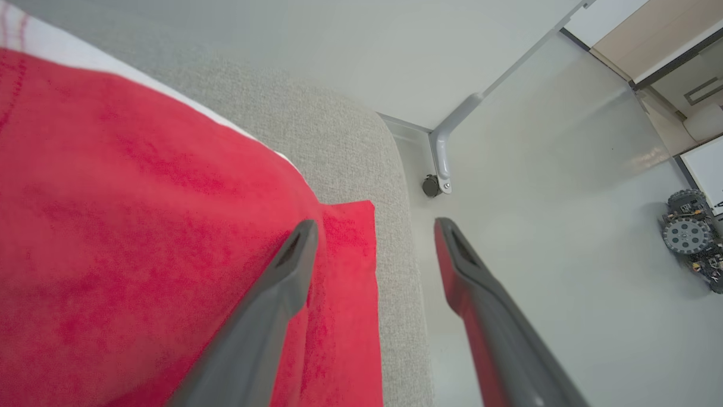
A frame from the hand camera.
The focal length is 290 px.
Q1. Is the spot at pixel x=493, y=42 more distant from the camera than 42 cm?
A1. Yes.

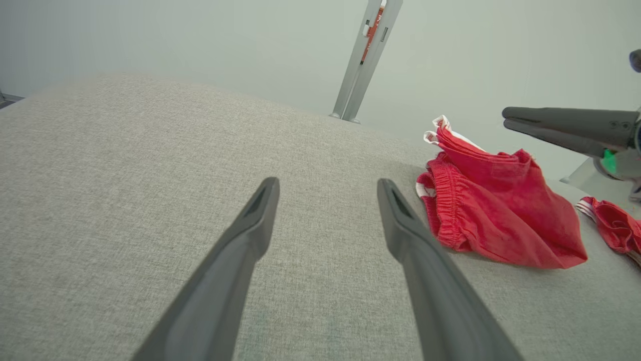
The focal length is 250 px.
Q2. Is the garment located at x=491, y=215 more distant from the camera than 56 cm?
A2. No.

